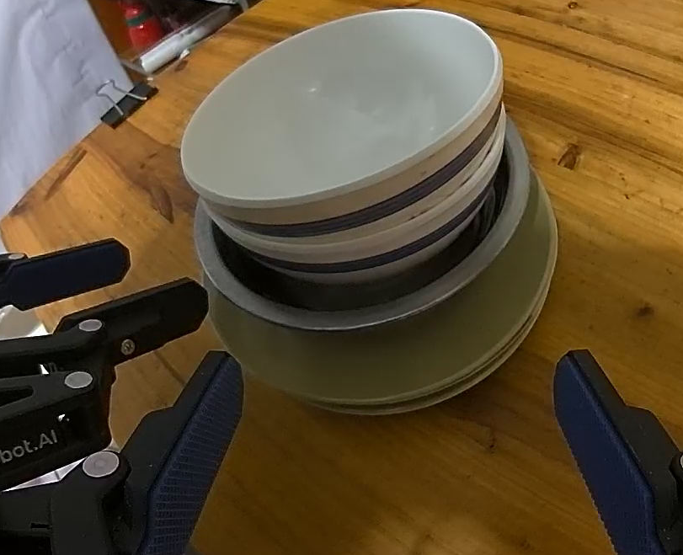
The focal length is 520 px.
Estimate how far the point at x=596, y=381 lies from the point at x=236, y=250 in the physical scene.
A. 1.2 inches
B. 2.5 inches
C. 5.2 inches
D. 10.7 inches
C
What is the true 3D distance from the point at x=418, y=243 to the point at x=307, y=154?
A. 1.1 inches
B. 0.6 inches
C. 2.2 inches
C
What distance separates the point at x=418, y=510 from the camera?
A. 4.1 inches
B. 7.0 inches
B
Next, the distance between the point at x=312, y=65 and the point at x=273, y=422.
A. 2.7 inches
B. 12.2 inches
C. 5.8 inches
C
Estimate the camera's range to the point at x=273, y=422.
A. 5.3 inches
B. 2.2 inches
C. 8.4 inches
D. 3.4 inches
C
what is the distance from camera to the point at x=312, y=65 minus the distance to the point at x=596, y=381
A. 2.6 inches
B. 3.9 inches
B
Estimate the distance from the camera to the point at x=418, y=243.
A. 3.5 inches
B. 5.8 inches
B
